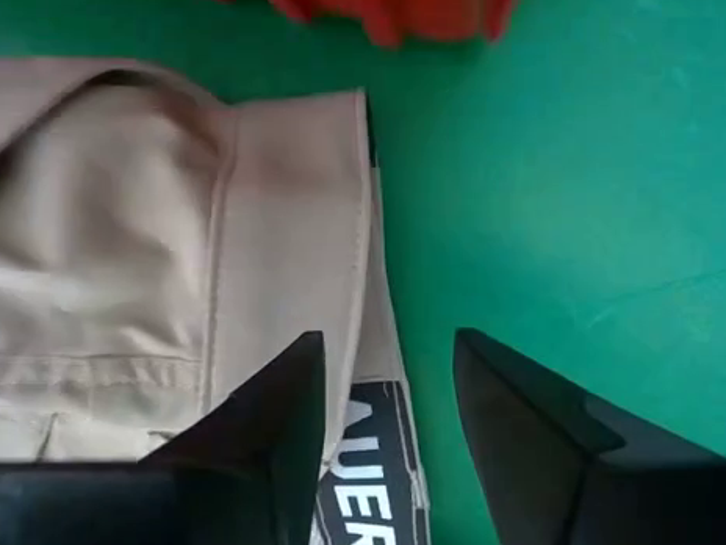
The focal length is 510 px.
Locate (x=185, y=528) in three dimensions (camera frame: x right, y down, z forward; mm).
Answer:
(-12, 18, 35)

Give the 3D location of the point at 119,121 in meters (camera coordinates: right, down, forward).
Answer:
(-0.075, -0.047, 0.152)

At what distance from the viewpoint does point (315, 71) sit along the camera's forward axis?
0.18 metres

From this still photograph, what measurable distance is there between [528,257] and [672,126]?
59 millimetres

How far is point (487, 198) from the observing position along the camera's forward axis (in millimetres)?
173

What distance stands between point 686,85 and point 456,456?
142mm

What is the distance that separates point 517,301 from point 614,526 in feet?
0.41

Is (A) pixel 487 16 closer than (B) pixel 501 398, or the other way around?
(B) pixel 501 398

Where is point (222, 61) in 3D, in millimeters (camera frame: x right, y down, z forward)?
(-51, -77, 182)

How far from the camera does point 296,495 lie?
0.242 ft

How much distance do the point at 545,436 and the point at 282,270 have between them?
0.10 m

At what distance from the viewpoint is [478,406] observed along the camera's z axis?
0.09 metres

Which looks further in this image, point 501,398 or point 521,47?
point 521,47

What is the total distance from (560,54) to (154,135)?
0.431 ft

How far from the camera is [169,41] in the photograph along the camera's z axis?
0.605 ft

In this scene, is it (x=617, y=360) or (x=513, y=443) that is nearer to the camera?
(x=513, y=443)

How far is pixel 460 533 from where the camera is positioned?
183 mm

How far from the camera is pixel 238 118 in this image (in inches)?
6.57

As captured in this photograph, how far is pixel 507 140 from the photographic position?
17.0cm

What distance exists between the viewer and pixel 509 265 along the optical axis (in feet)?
0.57

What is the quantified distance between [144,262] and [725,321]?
182 millimetres
